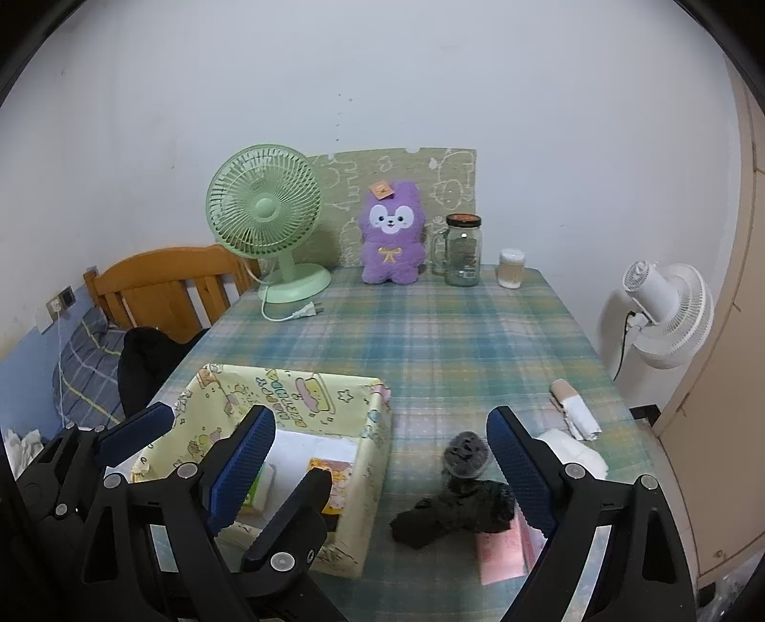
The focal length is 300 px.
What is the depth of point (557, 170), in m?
0.51
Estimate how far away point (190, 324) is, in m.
0.85
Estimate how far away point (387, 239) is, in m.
0.57
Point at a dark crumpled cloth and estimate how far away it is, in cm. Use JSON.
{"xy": [459, 512], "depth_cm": 18.9}
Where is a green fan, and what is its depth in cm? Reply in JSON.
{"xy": [266, 220], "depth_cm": 45.1}
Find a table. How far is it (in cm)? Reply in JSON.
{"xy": [454, 335], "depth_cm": 45.1}
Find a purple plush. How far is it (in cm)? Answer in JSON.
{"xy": [392, 235], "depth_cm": 56.3}
